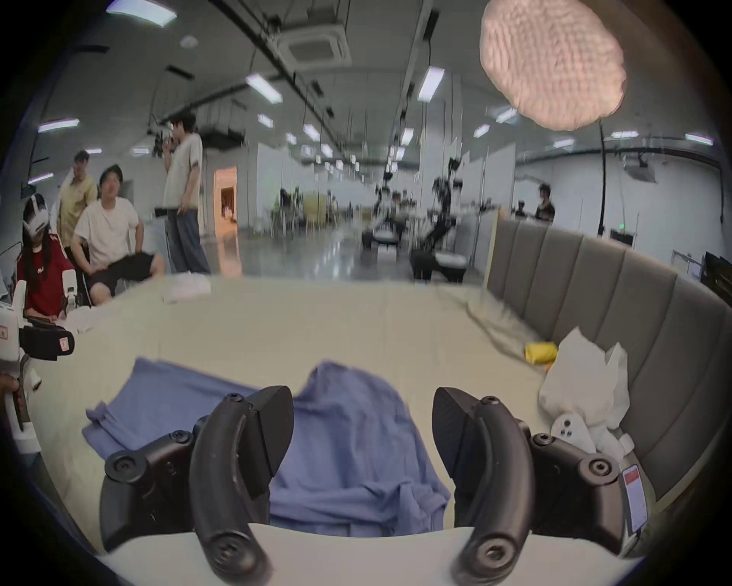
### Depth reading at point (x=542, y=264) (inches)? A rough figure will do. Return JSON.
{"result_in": 22}

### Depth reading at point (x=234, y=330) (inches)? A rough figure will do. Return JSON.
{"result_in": 21}

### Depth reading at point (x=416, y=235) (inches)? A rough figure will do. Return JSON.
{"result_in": 166}

